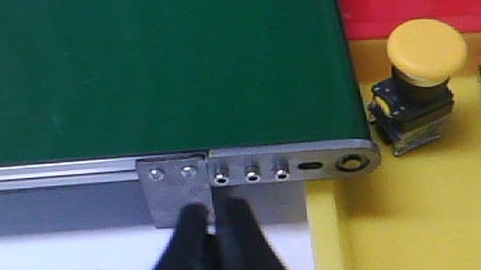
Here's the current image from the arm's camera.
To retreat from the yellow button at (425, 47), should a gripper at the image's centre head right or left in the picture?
Left
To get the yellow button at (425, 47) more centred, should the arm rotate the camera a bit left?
No
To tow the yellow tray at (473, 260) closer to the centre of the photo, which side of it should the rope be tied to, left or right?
Left
